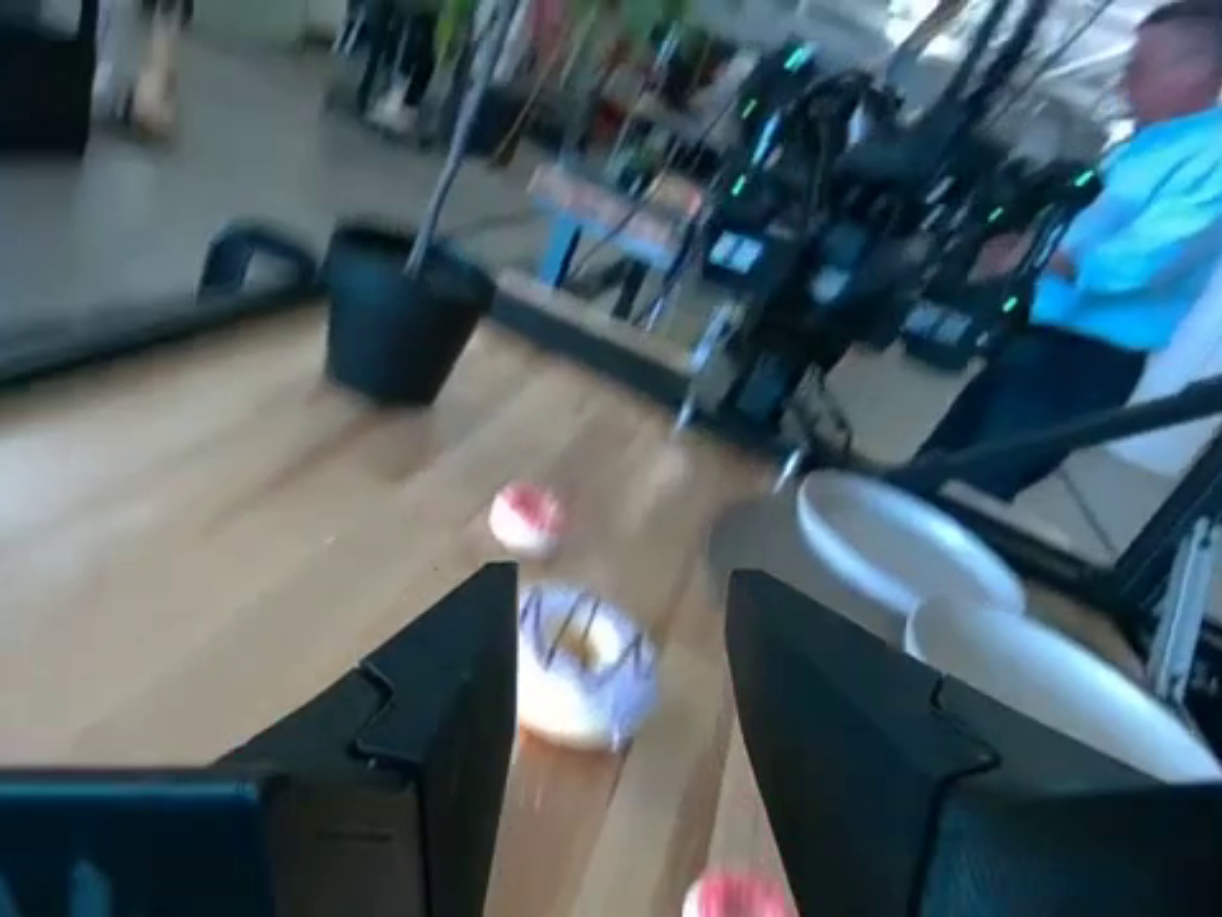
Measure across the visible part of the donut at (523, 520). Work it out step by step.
Real size ≈ 4.6 cm
Opposite edges: (489, 512), (562, 526)
Size in the image = √((562 − 489)² + (526 − 512)²) = 74 px
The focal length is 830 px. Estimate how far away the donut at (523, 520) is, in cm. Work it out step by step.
Distance from the camera = focal length × real size ÷ size in the image = 830 × 4.6 ÷ 74 = 51.6 cm
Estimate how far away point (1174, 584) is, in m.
0.70
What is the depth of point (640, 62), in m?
3.60
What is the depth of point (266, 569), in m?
0.41
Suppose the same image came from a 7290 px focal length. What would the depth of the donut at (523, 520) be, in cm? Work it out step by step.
Distance from the camera = focal length × real size ÷ size in the image = 7290 × 4.6 ÷ 74 = 453.2 cm
